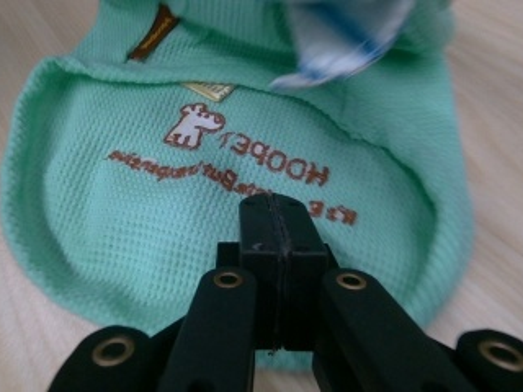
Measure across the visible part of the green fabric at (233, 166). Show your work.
Real size ~ 18.1 cm
Edges: (2, 166), (463, 166)
Size in the image = 463 - 2 = 461 px
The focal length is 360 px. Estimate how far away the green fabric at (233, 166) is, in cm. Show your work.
Depth = focal length * real size / size in the image = 360 * 18.1 / 461 = 14.1 cm
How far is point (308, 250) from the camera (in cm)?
7.0
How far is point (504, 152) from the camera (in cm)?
13.5
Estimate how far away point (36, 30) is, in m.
0.186
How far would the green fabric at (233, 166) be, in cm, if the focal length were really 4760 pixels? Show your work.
Depth = focal length * real size / size in the image = 4760 * 18.1 / 461 = 186.9 cm
